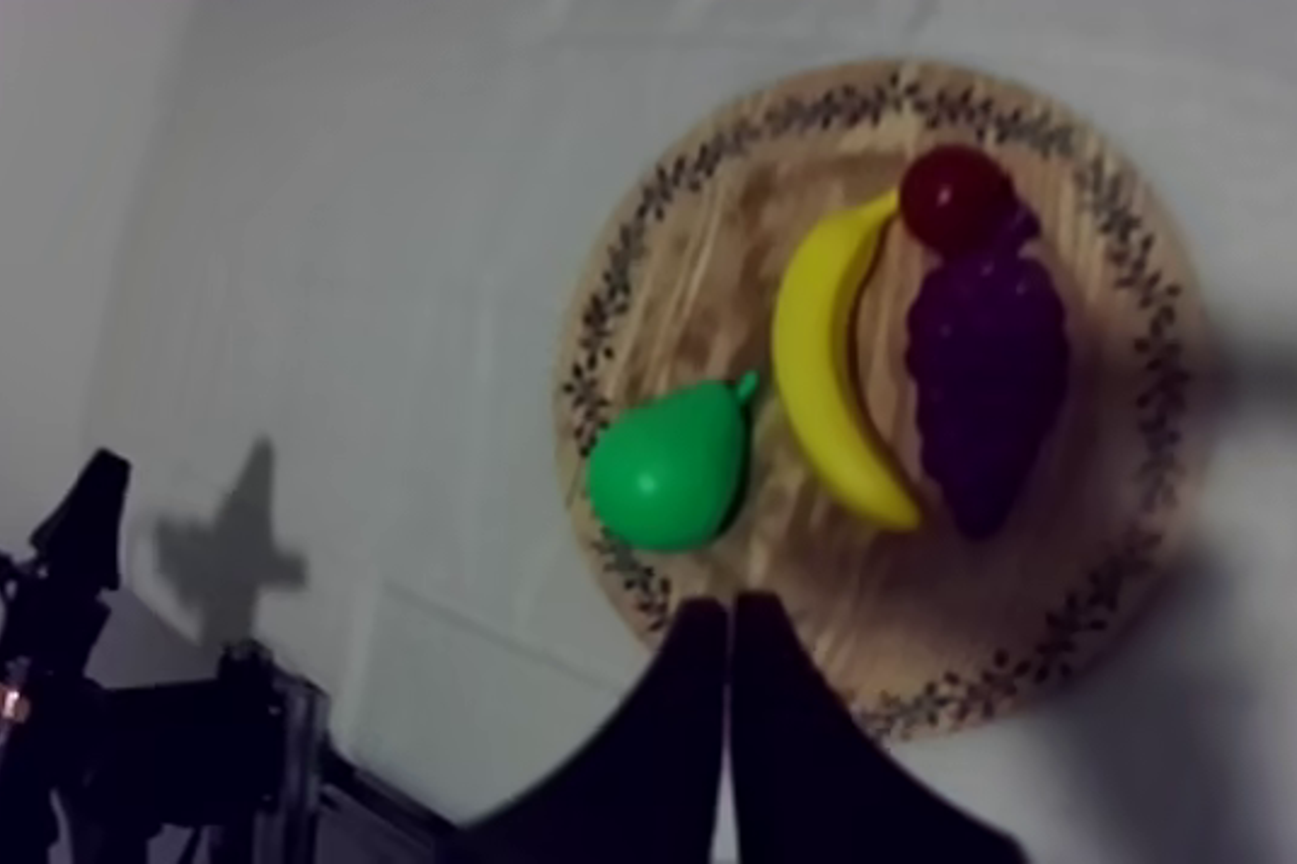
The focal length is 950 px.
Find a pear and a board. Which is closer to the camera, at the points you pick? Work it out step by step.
Pear: at (671, 468), depth ≈ 39.2 cm
Board: at (698, 269), depth ≈ 45.7 cm
Depths: 39.2 < 45.7
Closer to the camera: pear
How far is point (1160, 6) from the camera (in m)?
0.380
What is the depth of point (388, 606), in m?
0.522
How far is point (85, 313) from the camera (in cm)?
72.6
